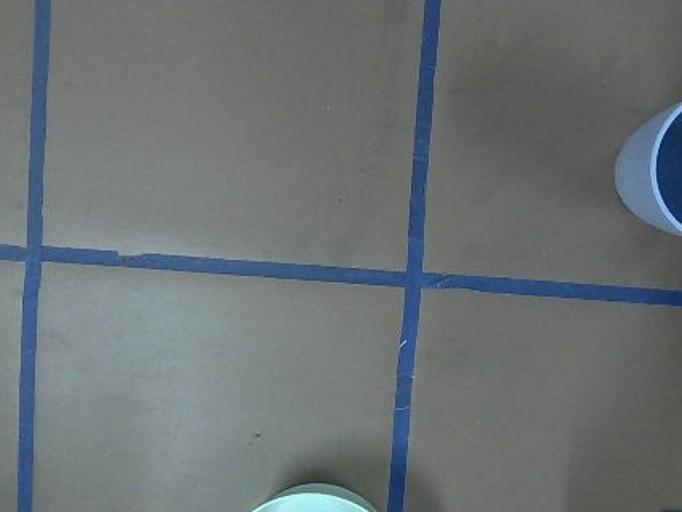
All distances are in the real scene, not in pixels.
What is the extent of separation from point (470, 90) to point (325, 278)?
149mm

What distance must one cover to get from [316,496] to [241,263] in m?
0.15

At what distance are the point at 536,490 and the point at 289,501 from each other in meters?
0.16

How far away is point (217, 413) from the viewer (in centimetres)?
48.7

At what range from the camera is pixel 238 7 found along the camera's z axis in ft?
1.52

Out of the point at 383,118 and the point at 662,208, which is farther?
the point at 383,118

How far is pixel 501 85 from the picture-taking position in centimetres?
45.7

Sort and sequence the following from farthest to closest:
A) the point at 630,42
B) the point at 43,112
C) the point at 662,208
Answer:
the point at 43,112, the point at 630,42, the point at 662,208

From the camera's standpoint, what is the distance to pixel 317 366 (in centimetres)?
47.9

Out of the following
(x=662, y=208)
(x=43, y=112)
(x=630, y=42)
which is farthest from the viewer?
(x=43, y=112)

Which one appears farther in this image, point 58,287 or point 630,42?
point 58,287

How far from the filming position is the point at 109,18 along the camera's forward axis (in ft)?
1.54

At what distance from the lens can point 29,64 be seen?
0.48 meters

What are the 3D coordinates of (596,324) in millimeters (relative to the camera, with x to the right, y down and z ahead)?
(163, 44, 465)

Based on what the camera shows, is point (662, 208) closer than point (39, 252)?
Yes

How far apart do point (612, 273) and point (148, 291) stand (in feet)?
0.97

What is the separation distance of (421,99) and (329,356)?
17.3 cm

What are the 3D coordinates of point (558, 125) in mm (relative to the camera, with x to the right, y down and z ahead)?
(135, -81, 457)

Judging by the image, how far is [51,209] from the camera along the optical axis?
48.4cm

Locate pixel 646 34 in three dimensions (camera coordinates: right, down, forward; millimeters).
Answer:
(187, -136, 448)

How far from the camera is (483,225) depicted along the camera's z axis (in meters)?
0.47

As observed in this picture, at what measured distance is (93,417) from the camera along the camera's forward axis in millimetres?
493

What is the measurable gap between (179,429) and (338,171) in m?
0.20
